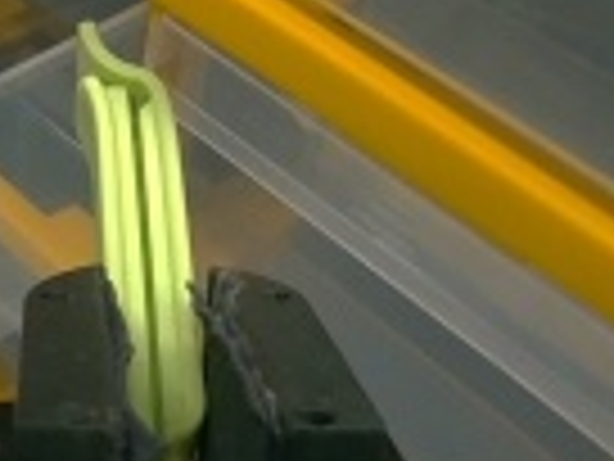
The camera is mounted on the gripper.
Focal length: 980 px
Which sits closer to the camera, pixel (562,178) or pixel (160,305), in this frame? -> pixel (160,305)
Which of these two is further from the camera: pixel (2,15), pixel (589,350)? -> pixel (2,15)
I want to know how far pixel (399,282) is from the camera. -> 0.166 meters
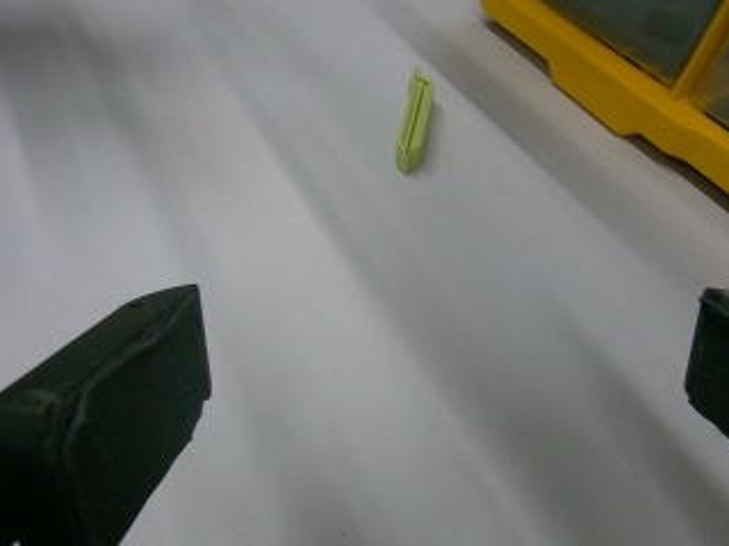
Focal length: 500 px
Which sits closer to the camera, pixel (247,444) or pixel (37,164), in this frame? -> pixel (247,444)
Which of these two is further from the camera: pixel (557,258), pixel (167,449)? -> pixel (557,258)
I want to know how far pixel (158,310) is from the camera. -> 0.080 meters
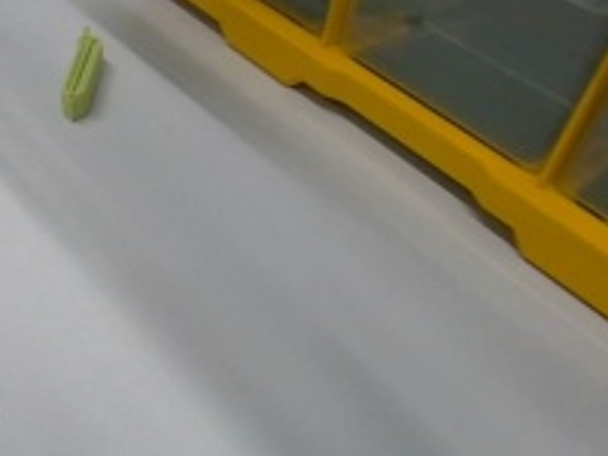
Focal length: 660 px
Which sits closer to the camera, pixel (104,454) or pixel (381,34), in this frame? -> pixel (104,454)
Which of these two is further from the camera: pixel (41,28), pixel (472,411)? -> pixel (41,28)
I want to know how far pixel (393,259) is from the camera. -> 0.256 meters
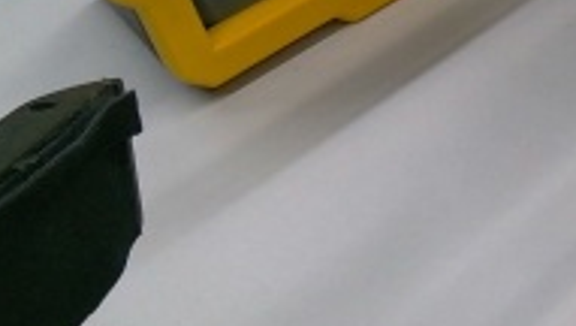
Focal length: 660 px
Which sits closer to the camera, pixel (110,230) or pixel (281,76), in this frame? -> pixel (110,230)
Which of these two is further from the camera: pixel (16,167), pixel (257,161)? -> pixel (257,161)
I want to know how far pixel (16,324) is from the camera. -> 0.076 meters
